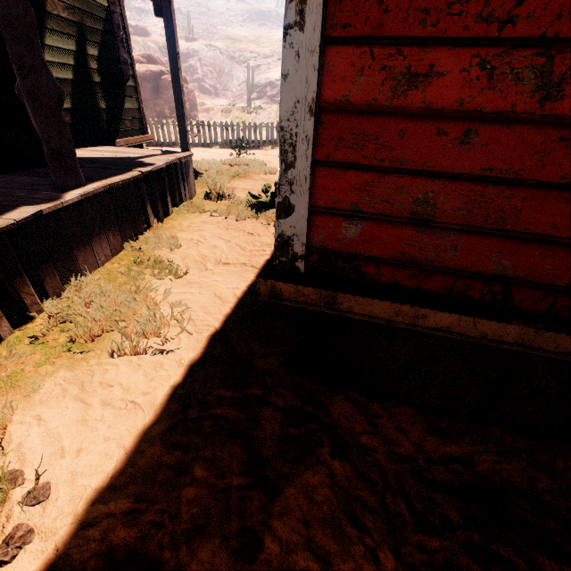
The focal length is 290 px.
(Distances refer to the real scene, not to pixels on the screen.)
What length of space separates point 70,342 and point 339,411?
2237 millimetres

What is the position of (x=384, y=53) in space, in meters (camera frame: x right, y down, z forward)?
(0.36, -0.85, 1.05)

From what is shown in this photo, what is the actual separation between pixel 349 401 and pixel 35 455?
1951mm

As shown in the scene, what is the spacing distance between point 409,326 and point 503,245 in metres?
0.55

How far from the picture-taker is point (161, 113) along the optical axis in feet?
82.8

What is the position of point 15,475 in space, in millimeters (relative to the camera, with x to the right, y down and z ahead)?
(-1445, 1020, 1528)

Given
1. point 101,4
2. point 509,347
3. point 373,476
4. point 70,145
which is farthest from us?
point 101,4

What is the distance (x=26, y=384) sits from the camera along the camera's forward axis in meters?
2.04

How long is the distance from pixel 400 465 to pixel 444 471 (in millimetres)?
262

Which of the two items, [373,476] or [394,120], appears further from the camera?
[373,476]

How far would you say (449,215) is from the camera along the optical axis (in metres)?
1.25

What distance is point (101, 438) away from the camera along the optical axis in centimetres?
174

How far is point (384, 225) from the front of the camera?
1.36 m

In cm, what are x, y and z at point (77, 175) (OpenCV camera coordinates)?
(-224, -119, 307)

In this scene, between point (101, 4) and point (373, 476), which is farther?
point (101, 4)

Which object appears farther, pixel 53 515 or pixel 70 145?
pixel 70 145

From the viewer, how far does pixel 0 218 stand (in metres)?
2.32

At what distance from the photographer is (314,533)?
141cm

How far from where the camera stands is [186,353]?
7.72 ft

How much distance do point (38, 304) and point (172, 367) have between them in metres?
1.55

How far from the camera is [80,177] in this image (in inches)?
123

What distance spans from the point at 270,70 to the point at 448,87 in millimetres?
57763

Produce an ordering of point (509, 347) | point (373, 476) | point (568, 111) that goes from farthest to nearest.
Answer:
point (373, 476)
point (509, 347)
point (568, 111)
